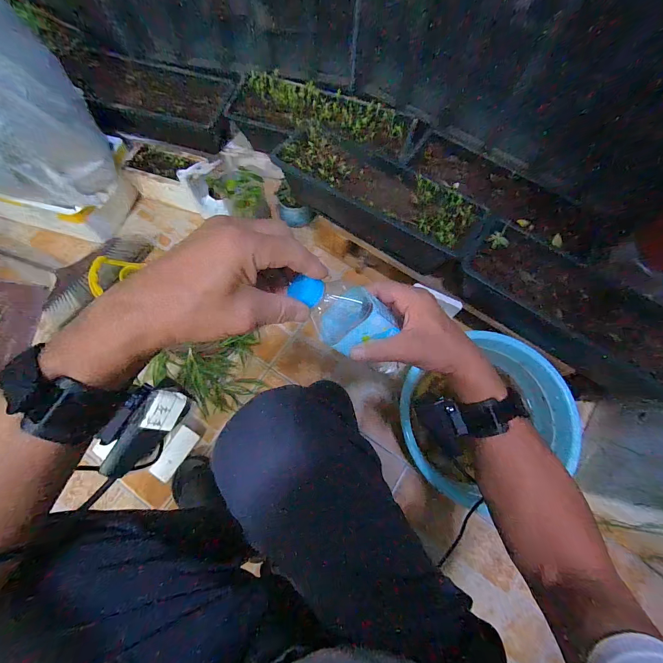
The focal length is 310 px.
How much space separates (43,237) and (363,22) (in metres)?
0.94

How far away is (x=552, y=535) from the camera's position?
0.29 m

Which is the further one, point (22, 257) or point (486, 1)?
point (22, 257)

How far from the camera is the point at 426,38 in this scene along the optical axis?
0.65 meters

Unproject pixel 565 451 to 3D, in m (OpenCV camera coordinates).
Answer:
(0.447, 0.228, 0.597)

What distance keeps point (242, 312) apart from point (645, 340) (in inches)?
27.28

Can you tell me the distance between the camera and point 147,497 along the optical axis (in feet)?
2.18

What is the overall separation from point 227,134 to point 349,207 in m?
0.42

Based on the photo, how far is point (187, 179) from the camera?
2.328 ft

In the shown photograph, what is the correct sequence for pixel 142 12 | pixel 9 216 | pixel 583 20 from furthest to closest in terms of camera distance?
pixel 9 216 > pixel 142 12 > pixel 583 20

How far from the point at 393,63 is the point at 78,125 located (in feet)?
2.30

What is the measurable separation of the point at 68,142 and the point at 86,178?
73 mm

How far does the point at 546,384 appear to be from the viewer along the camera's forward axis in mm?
620

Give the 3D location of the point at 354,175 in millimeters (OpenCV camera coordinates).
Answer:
(49, -329, 661)

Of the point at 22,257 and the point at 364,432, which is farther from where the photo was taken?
the point at 22,257

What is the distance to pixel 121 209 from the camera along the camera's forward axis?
0.81 metres

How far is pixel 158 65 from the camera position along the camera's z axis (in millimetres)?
728

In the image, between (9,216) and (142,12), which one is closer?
(142,12)

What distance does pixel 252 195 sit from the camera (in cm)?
74.7

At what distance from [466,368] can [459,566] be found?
1.919ft

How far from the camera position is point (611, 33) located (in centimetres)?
46.1

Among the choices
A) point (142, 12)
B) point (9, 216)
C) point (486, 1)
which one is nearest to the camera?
point (486, 1)

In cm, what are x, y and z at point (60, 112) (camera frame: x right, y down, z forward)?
(-56.0, -45.3, 64.8)
